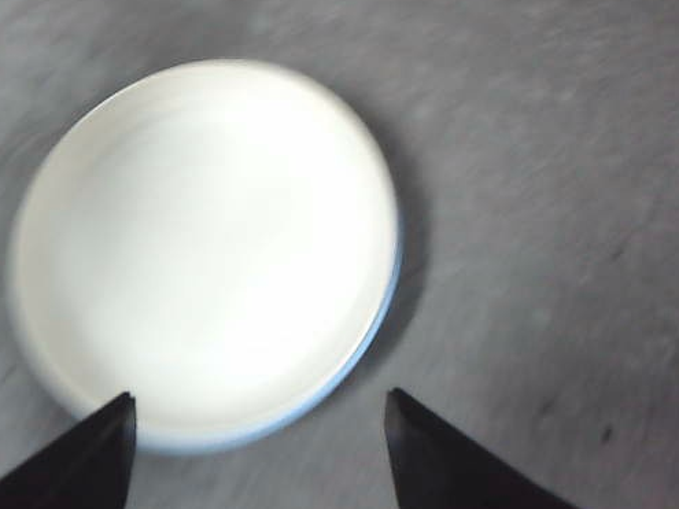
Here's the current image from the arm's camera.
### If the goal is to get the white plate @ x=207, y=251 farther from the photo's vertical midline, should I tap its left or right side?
Right

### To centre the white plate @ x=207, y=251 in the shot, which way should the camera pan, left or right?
Left

